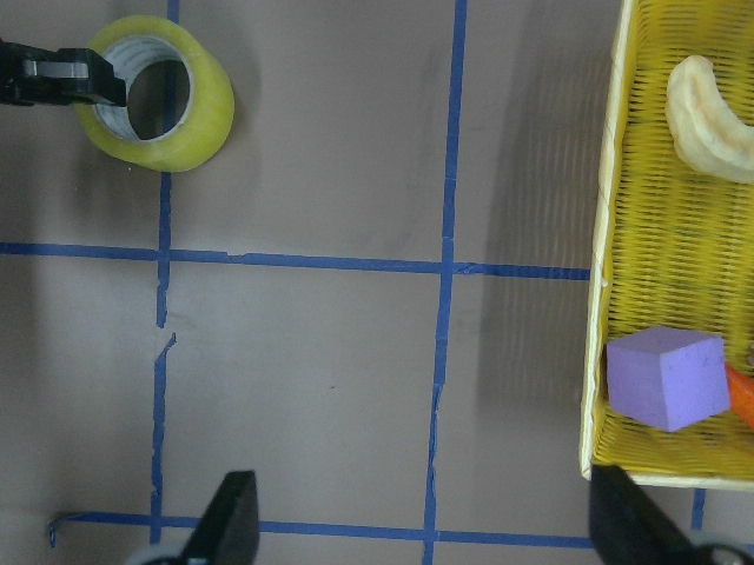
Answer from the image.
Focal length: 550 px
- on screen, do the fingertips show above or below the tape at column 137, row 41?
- below
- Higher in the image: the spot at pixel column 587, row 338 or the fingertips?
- the spot at pixel column 587, row 338
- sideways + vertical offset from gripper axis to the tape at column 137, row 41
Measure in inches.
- 7.9 inches left, 8.5 inches up
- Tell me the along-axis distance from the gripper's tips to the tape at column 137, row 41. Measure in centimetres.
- about 28.1 centimetres
